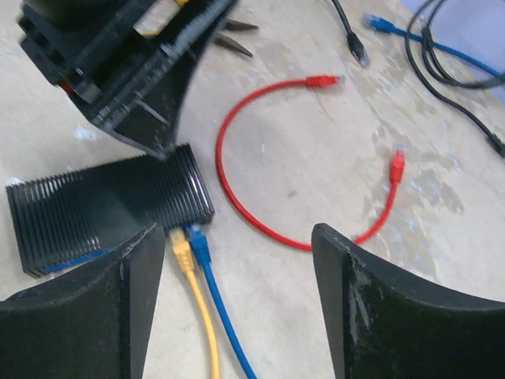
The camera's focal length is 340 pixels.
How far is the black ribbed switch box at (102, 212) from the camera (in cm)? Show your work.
Actual size ≈ 13.9 cm
Edge pixels: (16, 233), (205, 188)
Size in the image = √((205 − 16)² + (233 − 188)²) = 194 px
Depth = focal length × actual size / size in the image = 340 × 13.9 / 194 = 24.4 cm
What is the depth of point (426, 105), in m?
0.409
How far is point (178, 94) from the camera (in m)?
0.209
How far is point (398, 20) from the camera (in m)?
0.456
